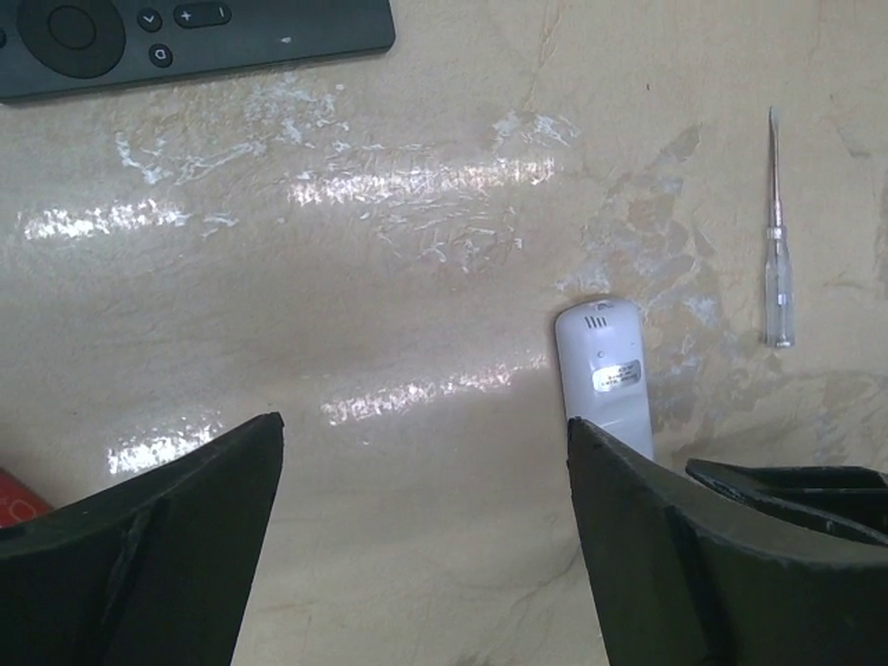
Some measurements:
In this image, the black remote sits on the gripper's left.
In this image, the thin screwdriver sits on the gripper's right.
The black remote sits 19 centimetres from the camera.
